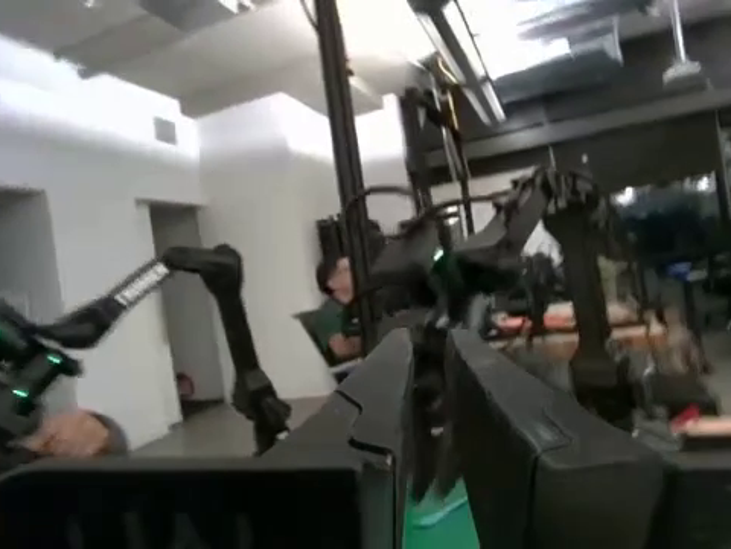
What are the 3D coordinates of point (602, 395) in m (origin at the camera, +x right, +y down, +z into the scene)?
(0.345, 0.176, 0.705)

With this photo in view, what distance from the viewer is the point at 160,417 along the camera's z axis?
4.441 meters

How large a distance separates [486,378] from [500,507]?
1.8cm

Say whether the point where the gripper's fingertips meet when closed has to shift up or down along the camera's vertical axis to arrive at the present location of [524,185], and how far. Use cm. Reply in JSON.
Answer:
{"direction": "up", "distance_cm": 12.1}

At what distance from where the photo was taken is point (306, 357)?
4.516 meters

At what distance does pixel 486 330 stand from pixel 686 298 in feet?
15.257

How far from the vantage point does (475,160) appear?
15.834ft

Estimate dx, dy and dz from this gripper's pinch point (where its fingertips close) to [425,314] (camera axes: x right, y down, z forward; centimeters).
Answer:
(3.4, 1.6, 30.6)

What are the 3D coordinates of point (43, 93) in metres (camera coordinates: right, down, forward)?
(-2.430, -1.365, 3.861)

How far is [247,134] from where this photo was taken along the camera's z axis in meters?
4.628

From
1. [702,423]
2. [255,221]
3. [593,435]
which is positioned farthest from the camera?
[255,221]

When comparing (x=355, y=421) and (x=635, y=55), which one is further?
(x=635, y=55)

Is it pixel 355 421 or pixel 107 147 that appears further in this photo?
pixel 107 147

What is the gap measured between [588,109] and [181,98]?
381.7 cm

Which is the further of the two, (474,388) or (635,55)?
(635,55)

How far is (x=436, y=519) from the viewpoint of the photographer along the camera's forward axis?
25.44 inches

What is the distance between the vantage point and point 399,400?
73 mm

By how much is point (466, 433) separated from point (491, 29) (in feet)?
12.729

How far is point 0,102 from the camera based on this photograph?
3619 mm

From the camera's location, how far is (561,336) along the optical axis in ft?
5.525

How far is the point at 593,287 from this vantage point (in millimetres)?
677

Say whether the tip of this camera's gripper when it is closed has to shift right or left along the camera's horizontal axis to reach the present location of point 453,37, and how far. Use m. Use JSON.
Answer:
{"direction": "right", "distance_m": 0.487}

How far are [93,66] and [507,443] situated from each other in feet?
16.159

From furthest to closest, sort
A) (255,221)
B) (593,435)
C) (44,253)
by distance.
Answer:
(255,221) → (44,253) → (593,435)

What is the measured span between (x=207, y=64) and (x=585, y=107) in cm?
335.1

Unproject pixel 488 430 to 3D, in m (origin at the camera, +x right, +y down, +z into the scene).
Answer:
(0.018, 0.023, 0.073)

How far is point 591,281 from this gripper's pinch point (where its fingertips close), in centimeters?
64.3
